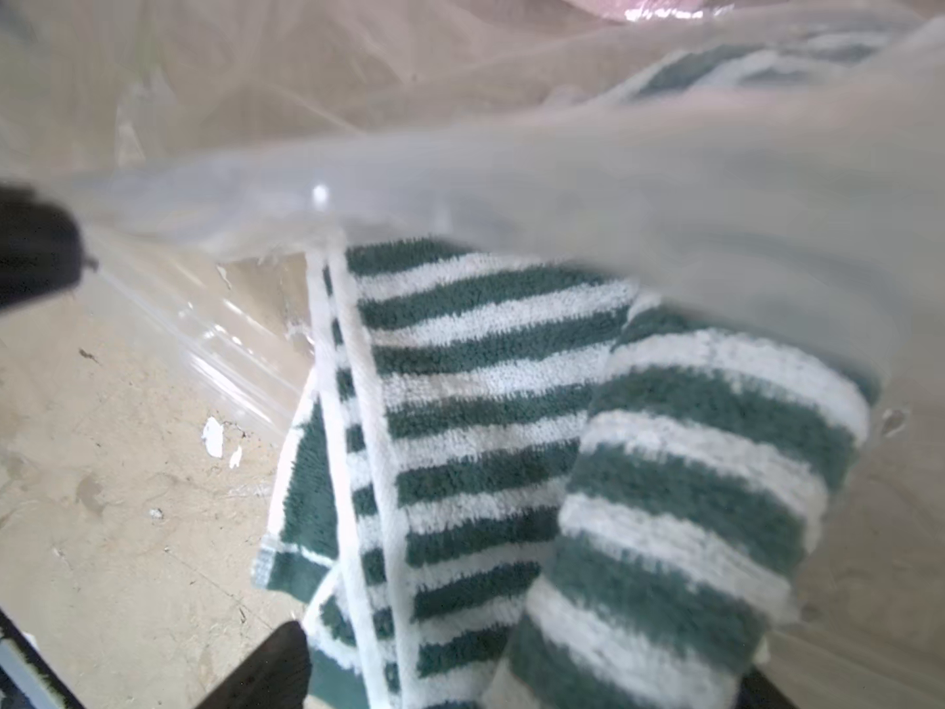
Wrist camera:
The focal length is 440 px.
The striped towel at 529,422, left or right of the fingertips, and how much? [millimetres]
Right: 11 millimetres
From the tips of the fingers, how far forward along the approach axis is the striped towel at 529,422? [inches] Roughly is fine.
Approximately 2 inches
